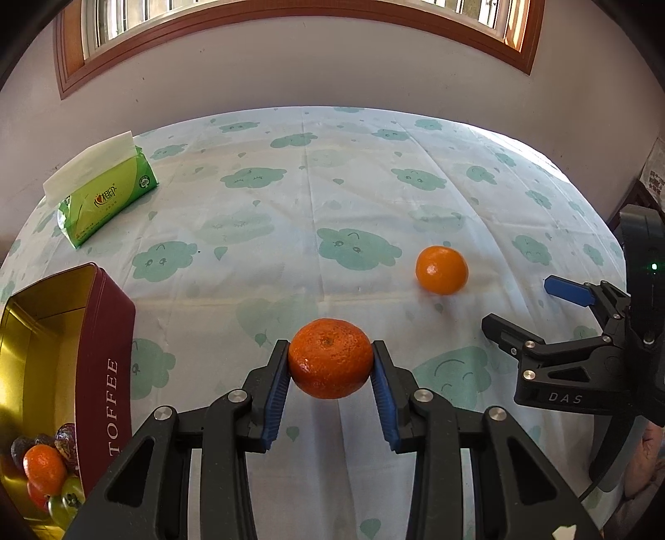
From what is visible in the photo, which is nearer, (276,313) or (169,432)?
(169,432)

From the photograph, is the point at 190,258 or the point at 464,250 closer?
the point at 190,258

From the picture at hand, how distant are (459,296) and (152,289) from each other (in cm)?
24.0

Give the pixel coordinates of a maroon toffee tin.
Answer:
(106, 353)

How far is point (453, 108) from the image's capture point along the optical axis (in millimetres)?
587

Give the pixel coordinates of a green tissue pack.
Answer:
(106, 197)

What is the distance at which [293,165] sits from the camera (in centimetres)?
26.9

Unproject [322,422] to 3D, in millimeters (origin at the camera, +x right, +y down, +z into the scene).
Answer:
(-5, 77, 126)

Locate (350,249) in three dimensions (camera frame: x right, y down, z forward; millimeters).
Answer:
(15, -26, 199)

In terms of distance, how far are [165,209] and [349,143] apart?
0.247 m

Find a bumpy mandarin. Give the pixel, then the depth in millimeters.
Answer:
[330, 356], 99 millimeters

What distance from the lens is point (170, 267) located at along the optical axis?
18.0 cm

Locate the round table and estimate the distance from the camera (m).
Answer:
[374,175], 0.266 m

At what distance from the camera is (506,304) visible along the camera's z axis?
6.96 inches

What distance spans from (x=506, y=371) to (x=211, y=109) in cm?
81.3

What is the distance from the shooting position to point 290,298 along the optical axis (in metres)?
0.170

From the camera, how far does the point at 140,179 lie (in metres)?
0.219

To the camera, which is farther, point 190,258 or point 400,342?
point 190,258

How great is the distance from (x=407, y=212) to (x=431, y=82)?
627mm

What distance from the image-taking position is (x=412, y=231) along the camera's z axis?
21.5cm

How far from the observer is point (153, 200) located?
0.759ft
